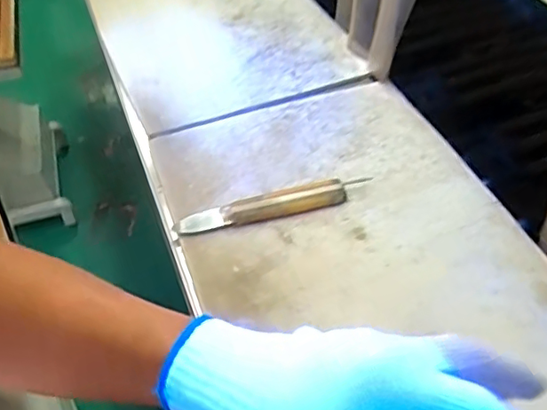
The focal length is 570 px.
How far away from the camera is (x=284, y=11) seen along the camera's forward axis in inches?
32.72

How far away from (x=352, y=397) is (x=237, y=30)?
0.62 m

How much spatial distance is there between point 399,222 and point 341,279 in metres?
0.09

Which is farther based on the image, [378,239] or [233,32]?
[233,32]

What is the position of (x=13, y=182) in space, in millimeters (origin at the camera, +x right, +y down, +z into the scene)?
(-673, -59, 1481)

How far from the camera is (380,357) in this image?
285 mm

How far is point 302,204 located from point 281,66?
0.841 ft

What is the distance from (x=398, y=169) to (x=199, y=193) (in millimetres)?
204

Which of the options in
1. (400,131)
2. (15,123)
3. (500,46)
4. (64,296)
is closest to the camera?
(64,296)

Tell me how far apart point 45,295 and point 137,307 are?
0.176 feet

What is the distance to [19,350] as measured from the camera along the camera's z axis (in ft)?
1.09

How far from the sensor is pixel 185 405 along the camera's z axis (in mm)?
277

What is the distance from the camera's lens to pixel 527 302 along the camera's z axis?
46.4cm

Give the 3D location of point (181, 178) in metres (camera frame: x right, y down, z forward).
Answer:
(-0.096, -0.027, 0.594)

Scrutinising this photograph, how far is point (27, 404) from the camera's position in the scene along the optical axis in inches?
35.75

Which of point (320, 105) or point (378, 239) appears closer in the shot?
point (378, 239)

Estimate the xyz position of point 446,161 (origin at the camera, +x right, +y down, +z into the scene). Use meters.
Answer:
(0.177, -0.045, 0.585)

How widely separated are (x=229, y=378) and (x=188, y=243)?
0.26 m

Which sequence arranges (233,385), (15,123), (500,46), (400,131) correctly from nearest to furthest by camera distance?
(233,385), (400,131), (500,46), (15,123)

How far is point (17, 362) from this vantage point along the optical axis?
0.34 metres

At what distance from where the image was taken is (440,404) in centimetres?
27.1

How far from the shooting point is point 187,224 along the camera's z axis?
0.53 metres

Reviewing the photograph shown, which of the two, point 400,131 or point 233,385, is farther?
point 400,131
